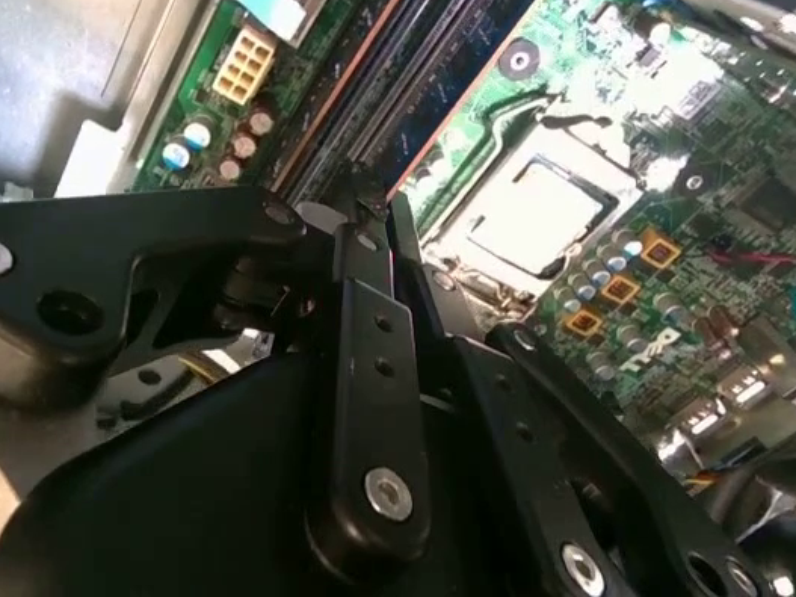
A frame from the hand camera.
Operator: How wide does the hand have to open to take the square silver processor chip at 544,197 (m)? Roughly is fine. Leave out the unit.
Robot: 0.06
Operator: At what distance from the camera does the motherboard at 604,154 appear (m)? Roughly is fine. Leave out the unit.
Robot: 0.19
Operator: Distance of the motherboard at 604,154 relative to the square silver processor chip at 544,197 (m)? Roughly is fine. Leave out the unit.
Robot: 0.02
